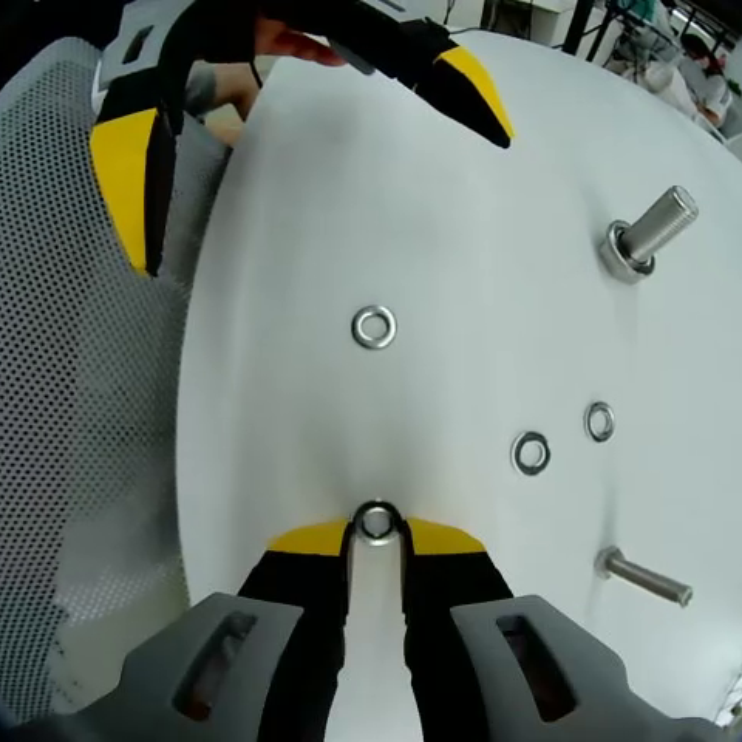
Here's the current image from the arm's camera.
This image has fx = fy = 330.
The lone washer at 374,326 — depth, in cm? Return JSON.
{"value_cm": 14.0}
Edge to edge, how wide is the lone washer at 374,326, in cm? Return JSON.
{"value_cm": 1.9}
